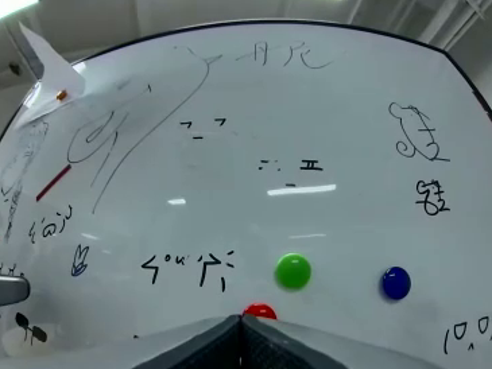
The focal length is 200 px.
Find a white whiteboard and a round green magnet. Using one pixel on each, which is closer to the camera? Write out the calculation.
White whiteboard: at (151, 189), depth ~ 21.4 cm
Round green magnet: at (291, 270), depth ~ 16.4 cm
Comparison: 16.4 < 21.4
Closer to the camera: round green magnet
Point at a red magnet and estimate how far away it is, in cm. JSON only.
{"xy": [259, 309], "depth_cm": 16.0}
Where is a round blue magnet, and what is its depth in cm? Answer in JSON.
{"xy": [396, 279], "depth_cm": 15.0}
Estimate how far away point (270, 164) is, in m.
0.210
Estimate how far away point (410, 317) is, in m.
0.142
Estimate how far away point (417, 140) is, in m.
0.206
